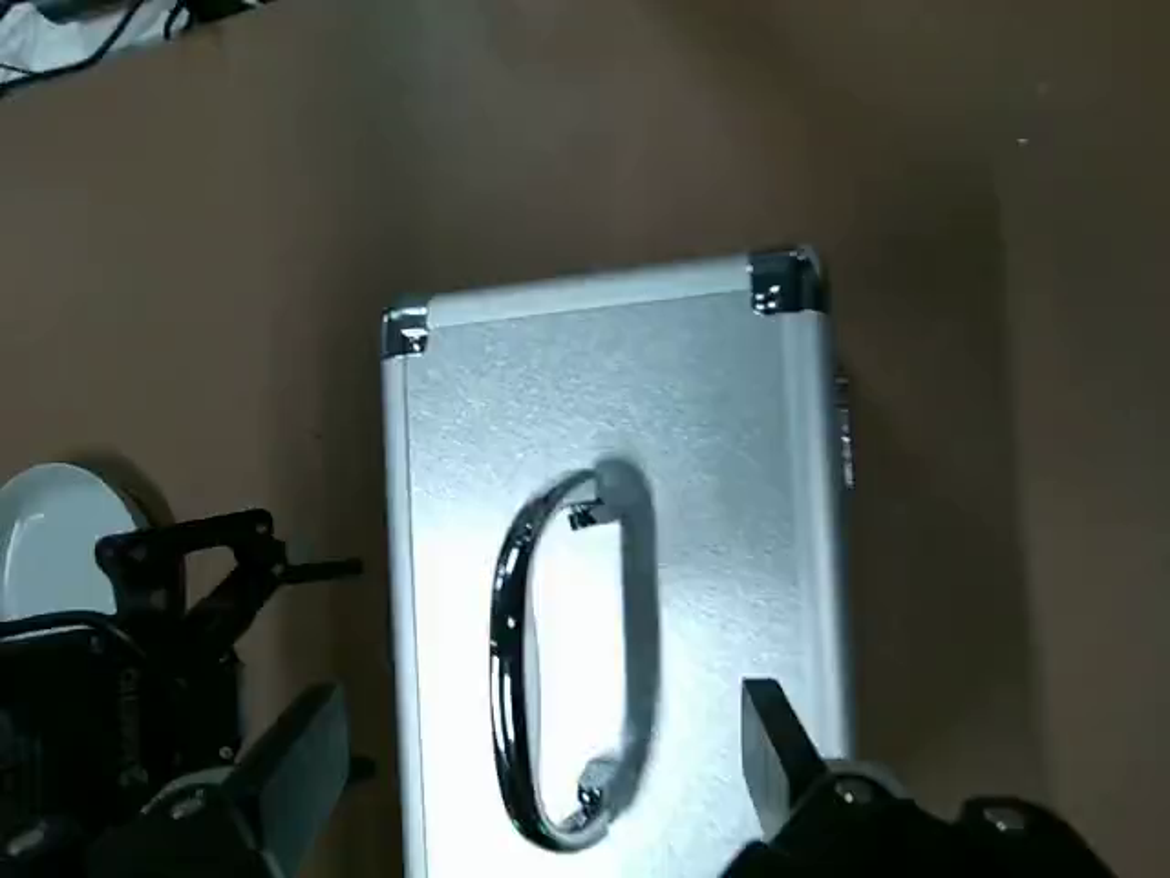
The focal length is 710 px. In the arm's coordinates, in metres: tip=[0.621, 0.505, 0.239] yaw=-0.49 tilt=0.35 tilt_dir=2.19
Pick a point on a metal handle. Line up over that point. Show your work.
Metal handle: at (587, 824)
Where the gripper would land: (633, 620)
Offset right in the image ~ -0.012 m
Offset up in the image ~ -0.060 m
Image right, in the arm's axes = (cos(yaw), sin(yaw)) = (cos(-0.49), sin(-0.49)) = (0.882, -0.471)
Image up, in the arm's axes = (-sin(yaw), cos(yaw)) = (0.471, 0.882)
Move = offset right * image right + offset up * image up = -0.012 * (0.882, -0.471) + (-0.060) * (0.471, 0.882) = (-0.039, -0.047) m
Target = tip + move = (0.621, 0.505) + (-0.039, -0.047) = (0.582, 0.458) m
Length of the move = sqrt((-0.039)**2 + (-0.047)**2) = 0.061 m
Already lined up (within 0.02 m)? 0.061 >= 0.02, so no
